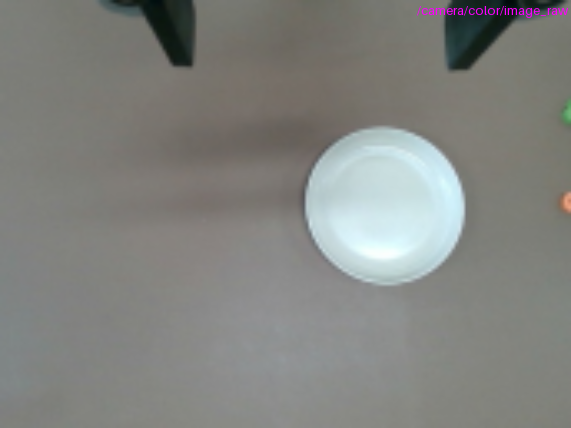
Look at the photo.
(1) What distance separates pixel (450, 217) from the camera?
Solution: 54.0 cm
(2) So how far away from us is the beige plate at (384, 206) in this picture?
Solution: 55.4 cm
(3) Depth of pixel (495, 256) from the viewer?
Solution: 55.0 cm
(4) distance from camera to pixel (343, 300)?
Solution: 53.9 cm
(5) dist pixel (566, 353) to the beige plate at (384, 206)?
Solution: 29.2 cm
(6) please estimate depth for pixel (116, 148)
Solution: 56.7 cm
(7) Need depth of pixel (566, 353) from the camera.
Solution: 53.1 cm
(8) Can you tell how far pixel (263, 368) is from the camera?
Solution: 52.5 cm
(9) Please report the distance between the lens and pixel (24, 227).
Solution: 55.0 cm
